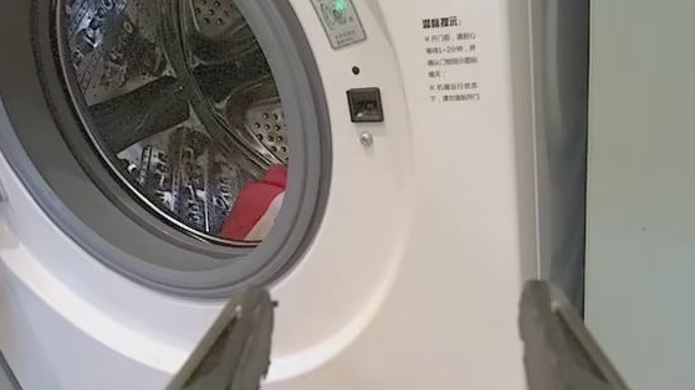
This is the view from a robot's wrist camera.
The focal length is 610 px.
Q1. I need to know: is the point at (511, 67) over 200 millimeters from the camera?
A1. yes

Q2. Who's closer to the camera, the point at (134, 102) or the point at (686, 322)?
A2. the point at (686, 322)

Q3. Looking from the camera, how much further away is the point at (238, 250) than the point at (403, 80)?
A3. 191 millimeters

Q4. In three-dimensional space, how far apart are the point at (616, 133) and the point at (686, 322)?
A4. 132 millimeters

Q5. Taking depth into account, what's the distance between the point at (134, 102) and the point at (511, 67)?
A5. 521 millimeters

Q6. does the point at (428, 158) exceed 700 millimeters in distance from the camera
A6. no

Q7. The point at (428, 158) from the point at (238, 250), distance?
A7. 251 millimeters

